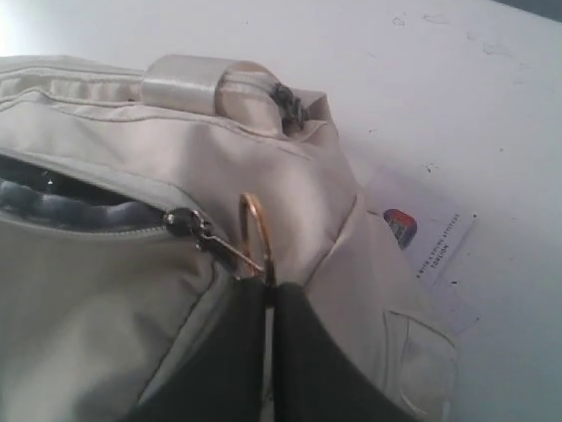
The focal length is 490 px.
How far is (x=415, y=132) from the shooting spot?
0.35m

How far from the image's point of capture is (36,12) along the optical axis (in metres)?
0.52

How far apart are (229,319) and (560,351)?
10.09 inches

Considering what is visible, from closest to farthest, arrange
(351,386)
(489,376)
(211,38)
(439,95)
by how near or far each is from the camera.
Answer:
(351,386)
(489,376)
(439,95)
(211,38)

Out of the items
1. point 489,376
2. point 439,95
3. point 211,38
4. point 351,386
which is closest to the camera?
point 351,386

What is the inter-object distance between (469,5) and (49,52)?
1.314ft

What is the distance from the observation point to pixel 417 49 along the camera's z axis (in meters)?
0.36

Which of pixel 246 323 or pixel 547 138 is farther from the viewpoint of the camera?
pixel 547 138

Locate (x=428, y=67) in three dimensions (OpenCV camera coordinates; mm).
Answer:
(107, -105, 358)

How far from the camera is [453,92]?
13.63 inches

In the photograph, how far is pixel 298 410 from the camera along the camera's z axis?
0.227 ft

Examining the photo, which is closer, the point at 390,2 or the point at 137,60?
the point at 390,2

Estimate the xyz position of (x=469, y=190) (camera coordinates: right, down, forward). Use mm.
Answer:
(123, -13, 323)

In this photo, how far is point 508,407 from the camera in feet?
0.93

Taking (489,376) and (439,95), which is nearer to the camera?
(489,376)

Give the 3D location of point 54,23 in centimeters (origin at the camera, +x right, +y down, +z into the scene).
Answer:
(-23.9, -19.7, 50.8)

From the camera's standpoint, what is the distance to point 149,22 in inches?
18.26

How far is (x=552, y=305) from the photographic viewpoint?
0.29 m

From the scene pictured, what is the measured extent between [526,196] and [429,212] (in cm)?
5.8

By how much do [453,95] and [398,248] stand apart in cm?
12.1

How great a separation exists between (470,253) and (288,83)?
18.9cm

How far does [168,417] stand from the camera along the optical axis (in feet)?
0.21

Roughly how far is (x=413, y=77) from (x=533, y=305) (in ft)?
0.57
